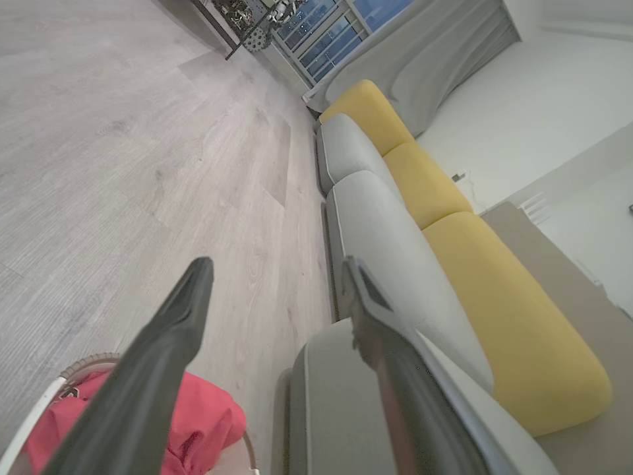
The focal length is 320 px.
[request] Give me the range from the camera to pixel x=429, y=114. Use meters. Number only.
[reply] 3.50
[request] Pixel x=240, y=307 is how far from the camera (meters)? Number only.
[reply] 0.83
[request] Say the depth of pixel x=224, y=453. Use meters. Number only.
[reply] 0.47
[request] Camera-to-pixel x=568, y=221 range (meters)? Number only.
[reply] 2.13
